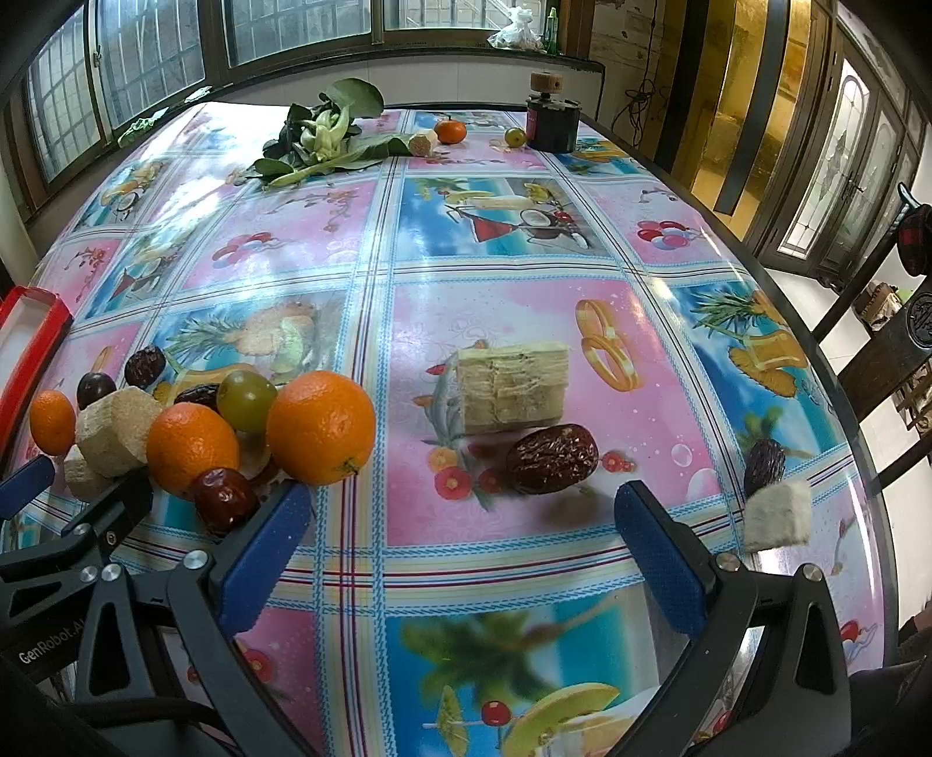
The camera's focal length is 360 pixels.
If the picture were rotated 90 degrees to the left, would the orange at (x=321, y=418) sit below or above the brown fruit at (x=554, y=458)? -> below
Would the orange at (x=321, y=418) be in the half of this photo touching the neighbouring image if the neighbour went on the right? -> no
